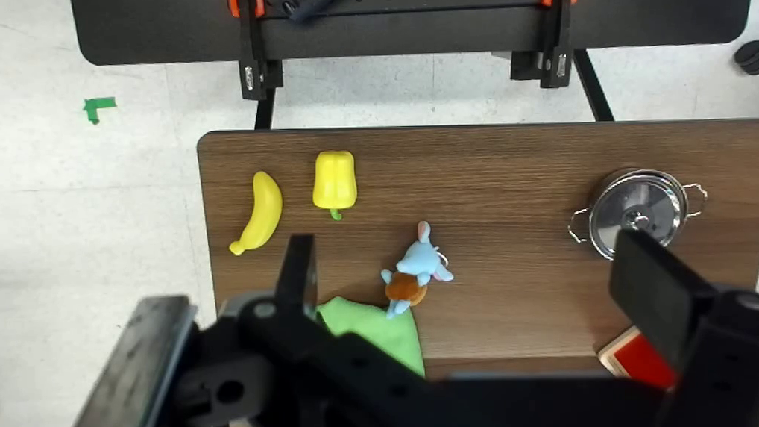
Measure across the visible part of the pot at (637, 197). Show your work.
Real size ≈ 10.4 cm
Edges: (596, 249), (672, 176)
Size in the image = √((672 − 596)² + (249 − 176)²) = 105 px
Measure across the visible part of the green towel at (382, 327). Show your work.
Real size ≈ 12.0 cm
Edges: (328, 301), (419, 345)
Size in the image = √((419 − 328)² + (345 − 301)²) = 101 px
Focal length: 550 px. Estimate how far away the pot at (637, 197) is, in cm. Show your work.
Distance = focal length × real size ÷ size in the image = 550 × 10.4 ÷ 105 = 54.5 cm
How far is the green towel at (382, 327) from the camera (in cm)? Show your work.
Distance = focal length × real size ÷ size in the image = 550 × 12.0 ÷ 101 = 65.3 cm
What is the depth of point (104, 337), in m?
1.480
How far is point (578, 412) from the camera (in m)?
0.091
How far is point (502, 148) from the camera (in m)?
0.573
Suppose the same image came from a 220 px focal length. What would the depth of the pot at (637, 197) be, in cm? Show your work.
Distance = focal length × real size ÷ size in the image = 220 × 10.4 ÷ 105 = 21.8 cm
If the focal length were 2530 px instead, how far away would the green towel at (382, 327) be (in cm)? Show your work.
Distance = focal length × real size ÷ size in the image = 2530 × 12.0 ÷ 101 = 300.6 cm
